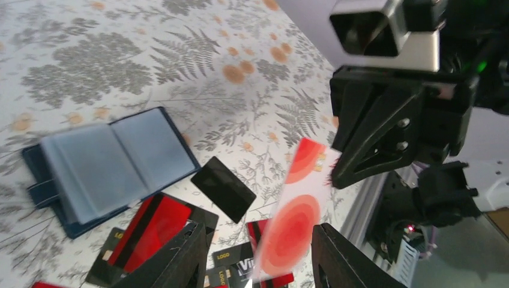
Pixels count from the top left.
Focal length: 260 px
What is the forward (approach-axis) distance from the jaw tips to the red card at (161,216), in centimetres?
about 16.1cm
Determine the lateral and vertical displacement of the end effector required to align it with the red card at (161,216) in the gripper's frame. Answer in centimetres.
left: 11.2cm, then down: 13.0cm
